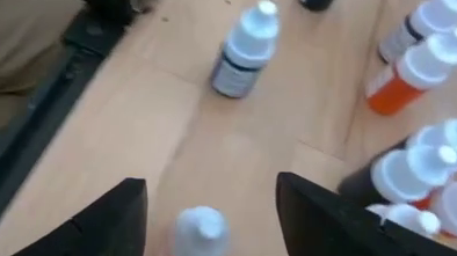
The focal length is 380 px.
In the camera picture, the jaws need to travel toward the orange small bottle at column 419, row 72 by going up.
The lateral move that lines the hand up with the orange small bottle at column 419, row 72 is 3 inches right.
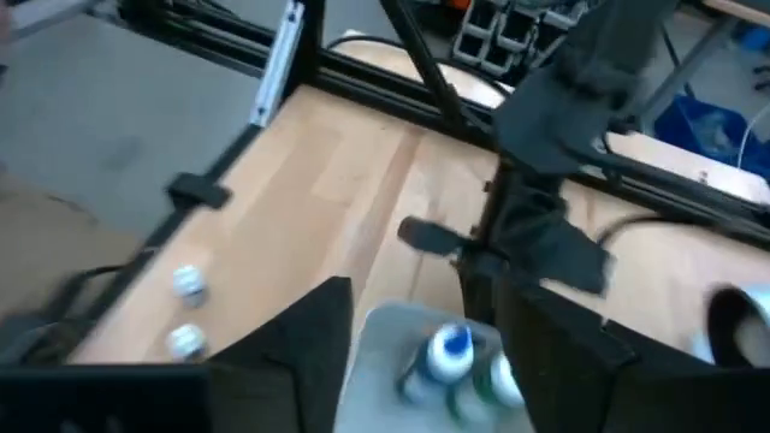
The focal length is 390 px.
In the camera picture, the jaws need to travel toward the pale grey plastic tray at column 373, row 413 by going down.
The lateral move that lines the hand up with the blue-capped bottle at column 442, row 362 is 1 inch right.
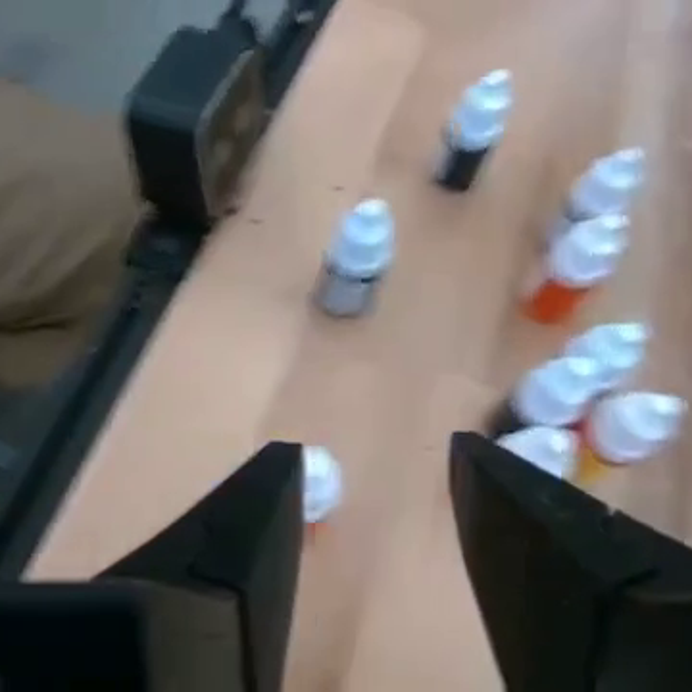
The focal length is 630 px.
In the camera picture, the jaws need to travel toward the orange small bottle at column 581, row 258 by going up.
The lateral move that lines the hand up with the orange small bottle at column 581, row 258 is 3 inches right.
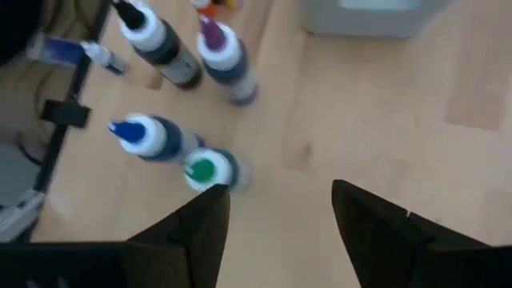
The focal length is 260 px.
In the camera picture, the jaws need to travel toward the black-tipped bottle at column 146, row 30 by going up.
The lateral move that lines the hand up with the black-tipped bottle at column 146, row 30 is 3 inches left.
